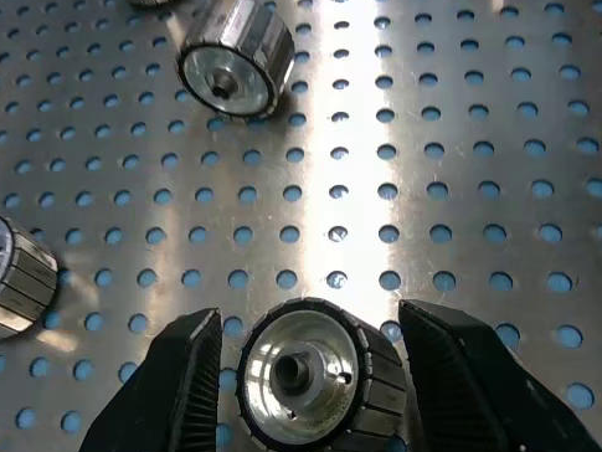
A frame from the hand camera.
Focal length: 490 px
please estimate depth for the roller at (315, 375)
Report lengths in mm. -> Roughly 102 millimeters.
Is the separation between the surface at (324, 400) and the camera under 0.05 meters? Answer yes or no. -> No.
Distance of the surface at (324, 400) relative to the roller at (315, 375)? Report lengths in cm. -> Roughly 0.5 centimeters.
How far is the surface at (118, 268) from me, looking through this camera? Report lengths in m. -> Roughly 0.163 meters.
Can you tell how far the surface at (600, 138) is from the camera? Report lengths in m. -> Roughly 0.159 meters.
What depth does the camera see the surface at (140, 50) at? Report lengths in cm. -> Roughly 21.1 centimeters.
